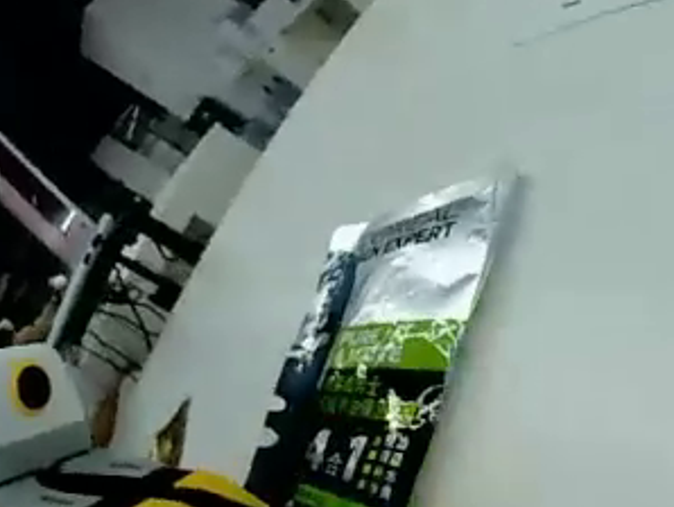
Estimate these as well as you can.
Okay, the point at column 227, row 166 versus the point at column 446, row 107: which one's closer to the camera? Answer in a sentence.
Answer: The point at column 446, row 107 is nearer.
Okay, the point at column 469, row 16 versus the point at column 256, row 32: which one's closer to the camera? Answer in a sentence.
Answer: The point at column 469, row 16 is nearer.
Okay, the point at column 473, row 82 versus the point at column 173, row 401: which one's closer to the camera? Answer in a sentence.
Answer: The point at column 473, row 82 is nearer.
Let me check the distance from the point at column 173, row 401 to the point at column 256, row 32. (Unit: centimeters) Tell me briefly.
Answer: Just about 352.4 centimetres.
What is the true 3D distance from the point at column 469, row 16 to the point at column 446, row 107 (centimeters)? Answer in a sentence.
Answer: That's roughly 12.7 centimetres.
Camera-to-point at column 340, row 202 range (centimeters)? Tell me briefly.
Answer: Somewhere near 30.7 centimetres.
How far would I have to move to get from the point at column 473, row 82 to the point at column 227, row 166 in a straight line (centimeters)? Answer in a sentence.
Answer: It comes to 189.7 centimetres.
